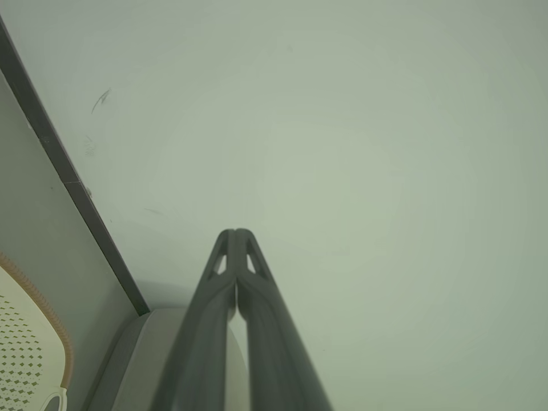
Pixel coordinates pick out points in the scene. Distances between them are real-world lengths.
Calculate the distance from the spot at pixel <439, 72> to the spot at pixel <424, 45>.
50 mm.

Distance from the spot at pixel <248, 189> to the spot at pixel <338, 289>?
365 mm.

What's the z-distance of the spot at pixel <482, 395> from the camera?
1025 mm.

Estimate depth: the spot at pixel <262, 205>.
616 mm.

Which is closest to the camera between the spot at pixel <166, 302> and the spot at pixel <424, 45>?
The spot at pixel <424, 45>.

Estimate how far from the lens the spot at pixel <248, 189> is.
593 mm.

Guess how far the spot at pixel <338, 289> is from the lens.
747 mm.

